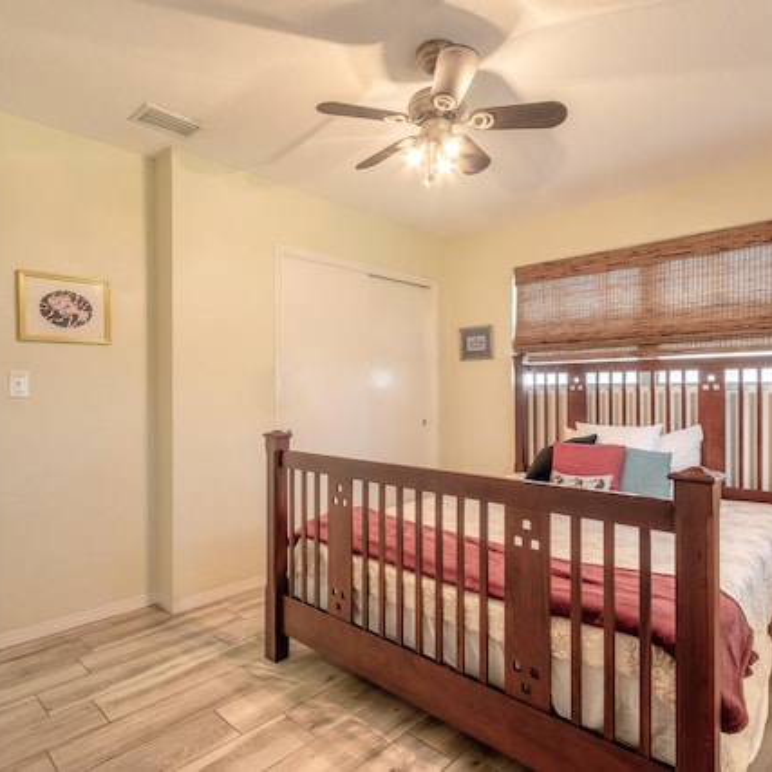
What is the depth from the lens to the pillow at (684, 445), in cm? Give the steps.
Edge pixels: (681, 428), (681, 470)
Real size parallel to the image plane ≈ 23.3 cm
Size in the image = 470 - 428 = 42 px
Focal length ≈ 510 px
Depth = focal length * real size / size in the image = 510 * 23.3 / 42 = 282.9 cm
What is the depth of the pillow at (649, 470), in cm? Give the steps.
Edge pixels: (621, 472), (671, 472)
Real size parallel to the image plane ≈ 24.3 cm
Size in the image = 671 - 621 = 50 px
Depth = focal length * real size / size in the image = 510 * 24.3 / 50 = 247.9 cm
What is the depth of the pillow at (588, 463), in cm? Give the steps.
Edge pixels: (551, 463), (622, 469)
Real size parallel to the image plane ≈ 36.7 cm
Size in the image = sqrt((622 - 551)^2 + (469 - 463)^2) = 71 px
Depth = focal length * real size / size in the image = 510 * 36.7 / 71 = 263.6 cm
